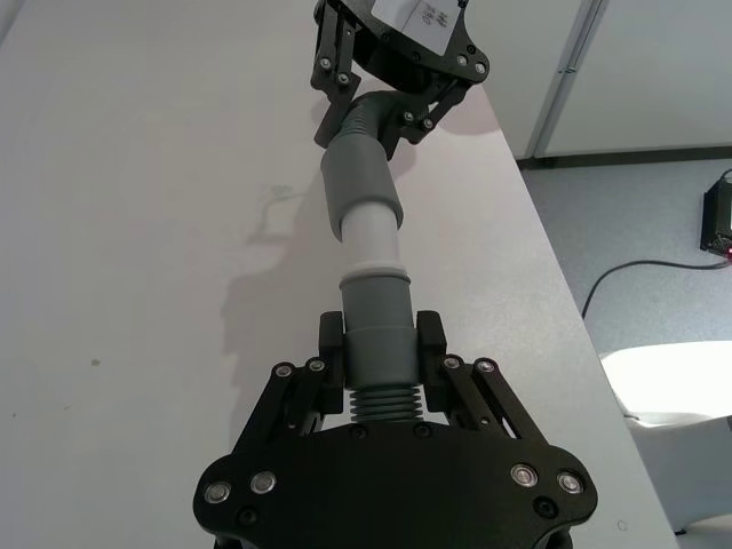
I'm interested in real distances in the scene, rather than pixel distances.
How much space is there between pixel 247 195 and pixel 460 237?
0.180m

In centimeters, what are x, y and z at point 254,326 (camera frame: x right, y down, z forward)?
(-7.2, 3.3, 29.5)

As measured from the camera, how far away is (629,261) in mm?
1087

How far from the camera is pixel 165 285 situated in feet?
1.006

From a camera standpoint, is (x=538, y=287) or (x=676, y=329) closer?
(x=538, y=287)

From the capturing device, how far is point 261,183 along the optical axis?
393mm

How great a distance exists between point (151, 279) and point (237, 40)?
399 millimetres

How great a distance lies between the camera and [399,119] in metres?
0.237

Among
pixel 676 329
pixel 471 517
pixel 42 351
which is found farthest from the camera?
pixel 676 329

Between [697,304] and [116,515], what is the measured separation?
3.937ft

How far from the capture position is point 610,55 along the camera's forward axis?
992 millimetres

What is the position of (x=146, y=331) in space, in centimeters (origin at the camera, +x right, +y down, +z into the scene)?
(-13.6, 3.4, 28.1)

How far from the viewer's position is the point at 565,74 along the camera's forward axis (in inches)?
40.53

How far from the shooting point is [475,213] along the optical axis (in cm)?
36.3

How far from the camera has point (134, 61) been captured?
0.505 m

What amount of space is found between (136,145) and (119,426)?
272 mm

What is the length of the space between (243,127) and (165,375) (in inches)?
10.89

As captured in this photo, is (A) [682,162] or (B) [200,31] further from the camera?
(A) [682,162]

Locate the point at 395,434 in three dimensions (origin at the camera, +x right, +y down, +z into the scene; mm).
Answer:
(8, 41, 118)

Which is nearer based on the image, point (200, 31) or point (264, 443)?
point (264, 443)

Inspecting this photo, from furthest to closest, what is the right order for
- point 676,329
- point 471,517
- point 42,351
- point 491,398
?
point 676,329 > point 42,351 > point 491,398 > point 471,517

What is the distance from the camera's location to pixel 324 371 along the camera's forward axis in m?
0.154

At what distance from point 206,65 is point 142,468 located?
1.482 feet
